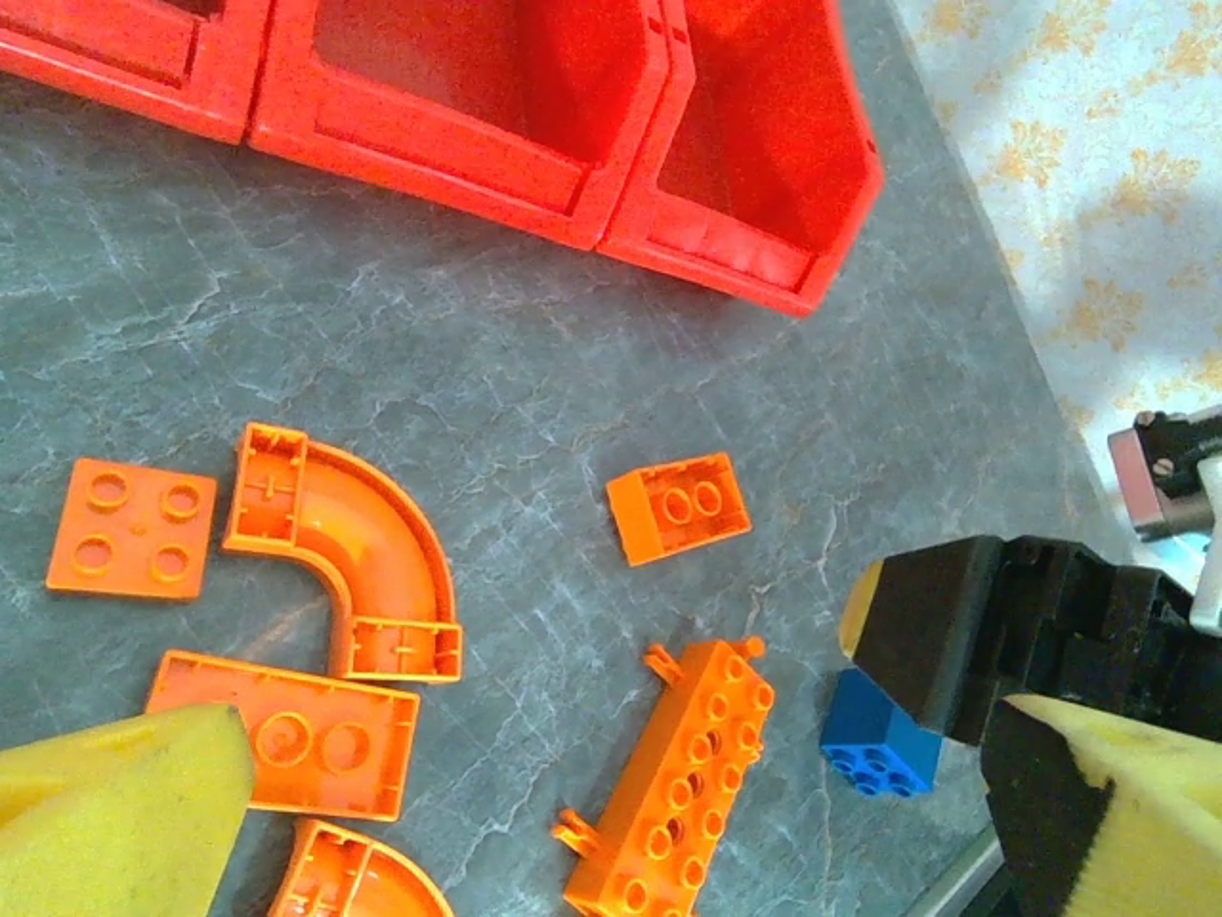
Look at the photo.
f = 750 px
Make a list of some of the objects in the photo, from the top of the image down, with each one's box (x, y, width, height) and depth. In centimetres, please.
red plastic bin: [0, 0, 271, 143], 19.4 cm
red plastic bin: [598, 0, 286, 315], 37.0 cm
red plastic bin: [250, 0, 416, 248], 31.3 cm
orange curved track piece: [223, 424, 239, 258], 21.1 cm
orange toy brick: [607, 453, 143, 112], 26.7 cm
orange toy brick: [46, 458, 172, 142], 18.1 cm
orange toy brick: [552, 636, 223, 281], 22.7 cm
orange toy brick: [147, 650, 273, 171], 18.8 cm
orange curved track piece: [269, 820, 185, 97], 17.9 cm

